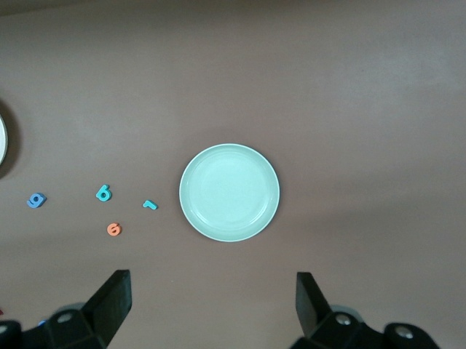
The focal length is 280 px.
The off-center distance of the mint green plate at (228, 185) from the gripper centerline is 0.3 cm right.
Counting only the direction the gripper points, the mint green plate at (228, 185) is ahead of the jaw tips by 41.9 cm.
